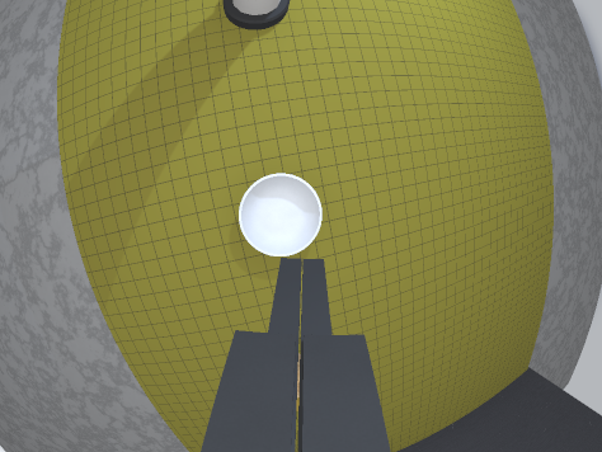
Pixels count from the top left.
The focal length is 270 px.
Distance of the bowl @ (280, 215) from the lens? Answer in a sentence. The bowl @ (280, 215) appears at a camera distance of 33.3cm.
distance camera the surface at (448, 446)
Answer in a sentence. Relative to the camera, the surface at (448, 446) sits at a depth of 45.1cm.
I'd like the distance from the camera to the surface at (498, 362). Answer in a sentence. The estimated depth of the surface at (498, 362) from the camera is 50.0cm.
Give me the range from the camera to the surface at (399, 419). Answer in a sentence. The camera is separated from the surface at (399, 419) by 46.0cm.
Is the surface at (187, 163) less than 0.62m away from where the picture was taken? yes
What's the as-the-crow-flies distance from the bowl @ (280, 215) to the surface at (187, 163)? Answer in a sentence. The segment joining the bowl @ (280, 215) and the surface at (187, 163) has a length of 13.3cm.
